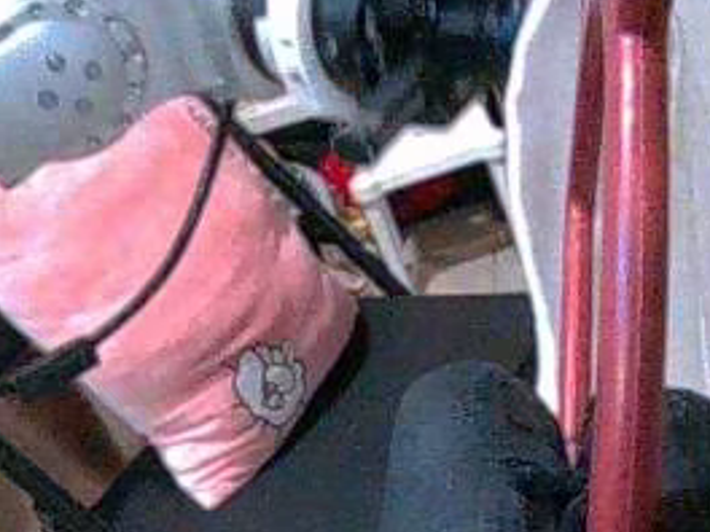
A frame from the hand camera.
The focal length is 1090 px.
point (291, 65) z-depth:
14 inches
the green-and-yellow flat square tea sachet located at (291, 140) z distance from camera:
can't see any green-and-yellow flat square tea sachet
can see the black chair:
yes
